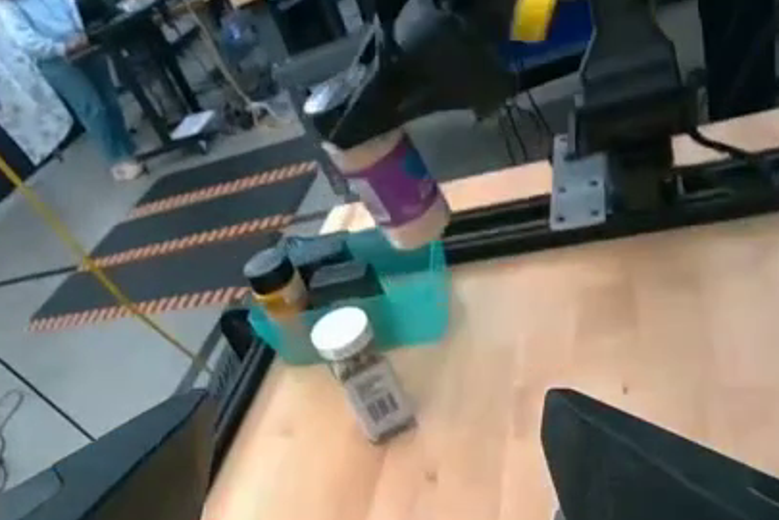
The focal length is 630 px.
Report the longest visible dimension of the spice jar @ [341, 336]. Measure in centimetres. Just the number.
11.0
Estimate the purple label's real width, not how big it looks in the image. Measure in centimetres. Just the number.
4.4
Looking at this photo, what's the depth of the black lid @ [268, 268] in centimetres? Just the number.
57.3
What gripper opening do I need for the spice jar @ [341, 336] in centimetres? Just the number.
3.7
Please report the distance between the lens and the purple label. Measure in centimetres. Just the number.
38.9
